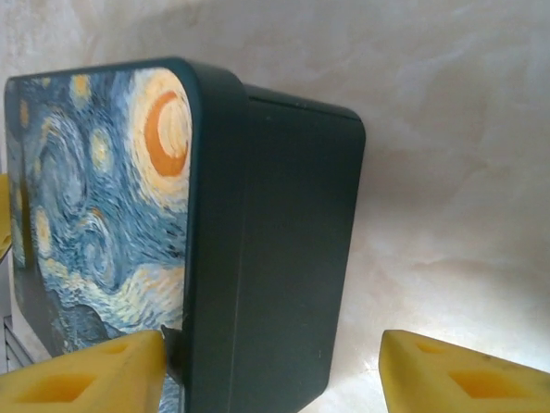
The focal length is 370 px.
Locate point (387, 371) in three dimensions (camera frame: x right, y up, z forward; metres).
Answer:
(0.027, -0.040, 0.088)

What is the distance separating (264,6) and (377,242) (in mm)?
114

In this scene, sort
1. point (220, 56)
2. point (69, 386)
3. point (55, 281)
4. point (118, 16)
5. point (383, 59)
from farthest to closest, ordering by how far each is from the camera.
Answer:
point (118, 16)
point (220, 56)
point (55, 281)
point (383, 59)
point (69, 386)

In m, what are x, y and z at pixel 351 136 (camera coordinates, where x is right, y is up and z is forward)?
(0.026, 0.024, 0.125)

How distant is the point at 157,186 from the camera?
0.090 metres

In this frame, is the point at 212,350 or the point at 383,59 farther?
the point at 383,59

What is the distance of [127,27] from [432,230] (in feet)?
0.775

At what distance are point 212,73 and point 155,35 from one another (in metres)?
0.171

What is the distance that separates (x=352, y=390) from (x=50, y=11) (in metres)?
0.407

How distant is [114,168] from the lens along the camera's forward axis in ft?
0.345

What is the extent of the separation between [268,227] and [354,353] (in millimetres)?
77

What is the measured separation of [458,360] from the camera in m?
0.073

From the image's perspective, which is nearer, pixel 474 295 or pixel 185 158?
pixel 185 158

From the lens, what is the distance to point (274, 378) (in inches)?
4.57

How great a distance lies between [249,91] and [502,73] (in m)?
0.073

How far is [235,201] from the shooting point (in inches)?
3.43

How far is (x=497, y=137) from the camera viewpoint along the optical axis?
0.105 metres

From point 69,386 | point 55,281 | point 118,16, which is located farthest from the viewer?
point 118,16

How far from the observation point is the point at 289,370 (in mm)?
123

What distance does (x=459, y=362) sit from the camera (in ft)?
0.237

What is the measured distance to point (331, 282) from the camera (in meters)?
0.135

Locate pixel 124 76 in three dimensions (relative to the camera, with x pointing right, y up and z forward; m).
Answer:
(-0.040, 0.035, 0.096)

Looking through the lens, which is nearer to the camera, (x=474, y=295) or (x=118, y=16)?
(x=474, y=295)
